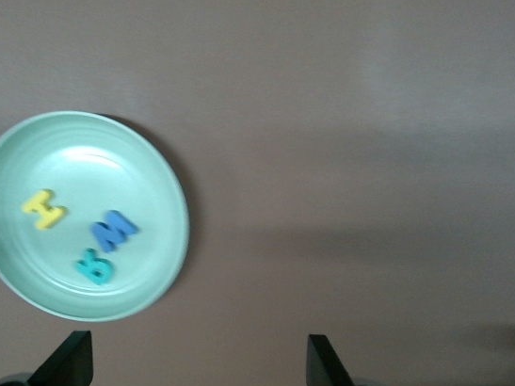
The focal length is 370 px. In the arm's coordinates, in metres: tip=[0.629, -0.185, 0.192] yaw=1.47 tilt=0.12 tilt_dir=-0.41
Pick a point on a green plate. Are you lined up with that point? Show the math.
Green plate: pixel (98, 168)
Going straight down, the gripper lands at: (220, 236)
Offset right in the picture ≈ -0.113 m
Offset up in the picture ≈ 0.069 m
Picture right, in the arm's axes = (cos(yaw), sin(yaw)) = (cos(1.47), sin(1.47)) = (0.101, 0.995)
Picture up, in the arm's axes = (-sin(yaw), cos(yaw)) = (-0.995, 0.101)
Move = offset right × picture right + offset up × picture up = -0.113 × (0.101, 0.995) + 0.069 × (-0.995, 0.101) = (-0.080, -0.105) m
Target = tip + move = (0.629, -0.185) + (-0.080, -0.105) = (0.549, -0.290) m
Length of the move = √((-0.080)² + (-0.105)²) = 0.132 m
Lined up (within 0.02 m)? 0.132 ≥ 0.02, so no
